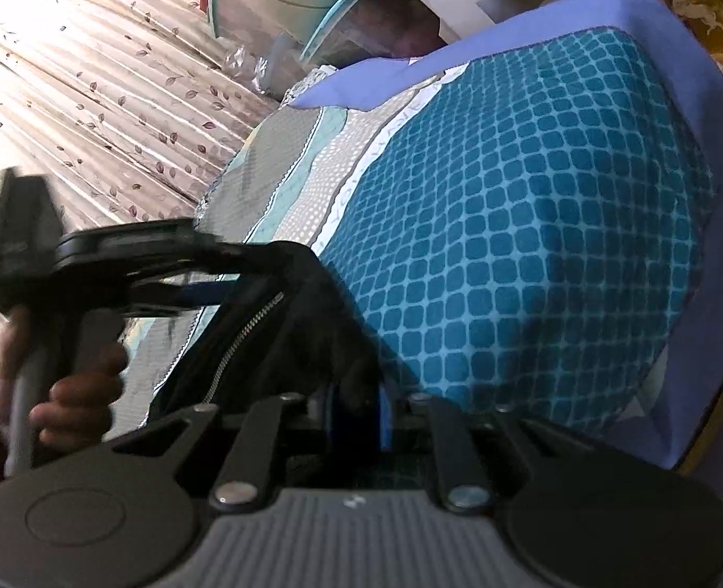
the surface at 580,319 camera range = 14.4 centimeters
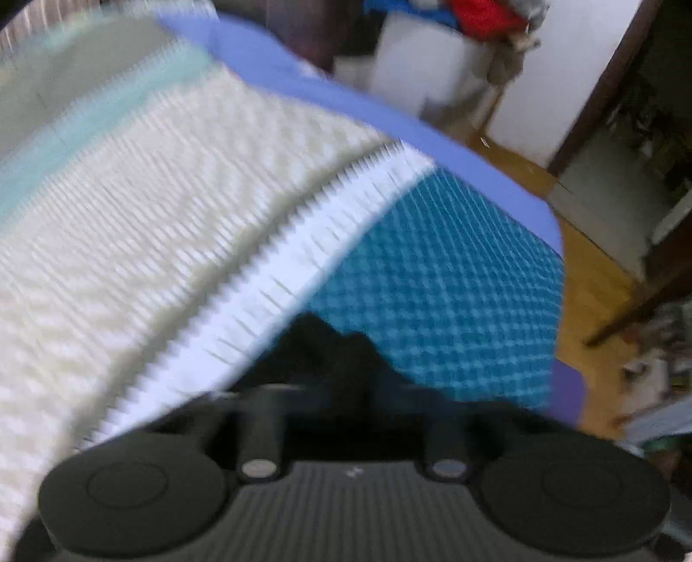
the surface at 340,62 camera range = 37.4 centimeters
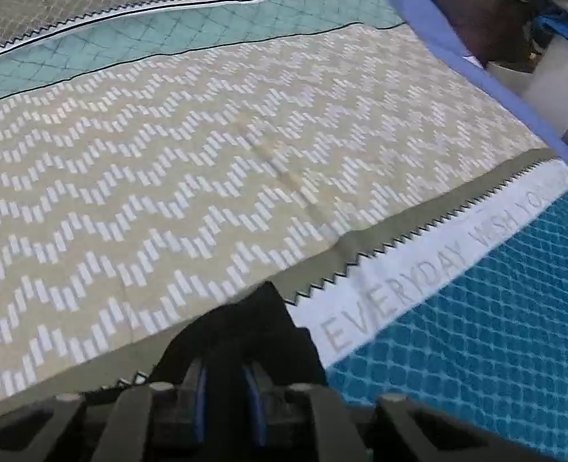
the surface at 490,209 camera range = 28.4 centimeters
